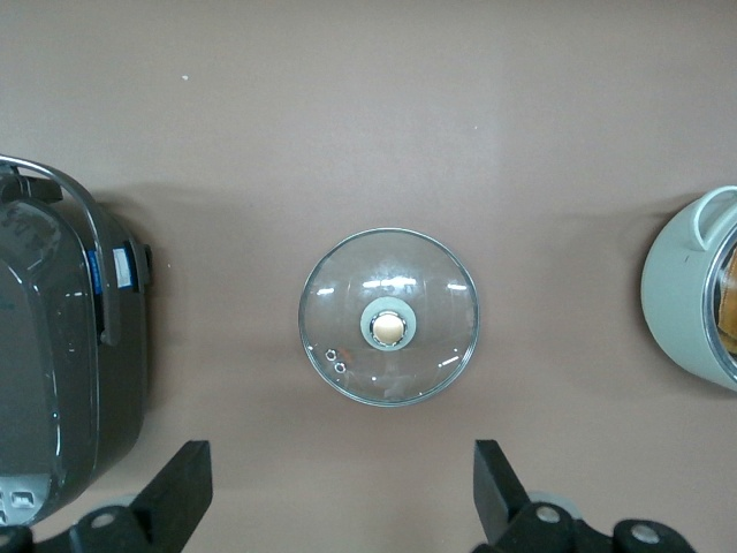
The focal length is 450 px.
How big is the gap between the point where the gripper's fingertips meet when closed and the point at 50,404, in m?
0.410

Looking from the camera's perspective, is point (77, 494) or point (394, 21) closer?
point (77, 494)

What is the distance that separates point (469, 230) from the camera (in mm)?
582

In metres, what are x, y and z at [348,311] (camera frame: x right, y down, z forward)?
(-0.032, 0.040, 0.596)

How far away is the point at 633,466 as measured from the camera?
60.1 cm

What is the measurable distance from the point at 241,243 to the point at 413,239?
22.9 centimetres

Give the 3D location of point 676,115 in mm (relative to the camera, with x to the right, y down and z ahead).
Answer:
(386, -210, 561)

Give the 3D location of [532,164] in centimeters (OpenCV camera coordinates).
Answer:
(20.6, -15.1, 57.2)

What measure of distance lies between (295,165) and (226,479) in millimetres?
444

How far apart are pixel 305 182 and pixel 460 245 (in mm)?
218

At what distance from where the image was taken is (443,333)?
1.952 feet

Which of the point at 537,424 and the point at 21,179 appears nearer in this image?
the point at 21,179

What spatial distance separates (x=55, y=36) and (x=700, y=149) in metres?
0.843

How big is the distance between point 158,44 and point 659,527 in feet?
2.253

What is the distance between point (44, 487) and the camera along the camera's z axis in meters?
0.450

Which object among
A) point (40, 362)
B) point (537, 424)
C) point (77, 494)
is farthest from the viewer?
point (537, 424)

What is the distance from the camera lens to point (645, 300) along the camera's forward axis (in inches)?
21.61

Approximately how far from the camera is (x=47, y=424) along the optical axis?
0.436 meters

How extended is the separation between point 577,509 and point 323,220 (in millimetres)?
522

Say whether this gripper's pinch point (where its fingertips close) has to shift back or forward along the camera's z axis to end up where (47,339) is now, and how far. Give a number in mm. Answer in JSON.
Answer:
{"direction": "forward", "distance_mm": 260}

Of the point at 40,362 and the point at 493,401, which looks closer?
the point at 40,362

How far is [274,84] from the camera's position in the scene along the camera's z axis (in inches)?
22.55

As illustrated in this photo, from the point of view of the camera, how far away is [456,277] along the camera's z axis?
23.13 inches

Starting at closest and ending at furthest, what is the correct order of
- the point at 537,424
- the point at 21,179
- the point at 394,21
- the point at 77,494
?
1. the point at 21,179
2. the point at 77,494
3. the point at 394,21
4. the point at 537,424

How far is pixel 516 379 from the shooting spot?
597 mm

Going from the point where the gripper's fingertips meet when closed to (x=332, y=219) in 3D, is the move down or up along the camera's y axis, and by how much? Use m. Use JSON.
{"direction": "up", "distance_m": 0.144}

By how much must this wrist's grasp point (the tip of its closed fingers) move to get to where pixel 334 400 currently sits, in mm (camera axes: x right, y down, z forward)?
(-41, 99, 444)
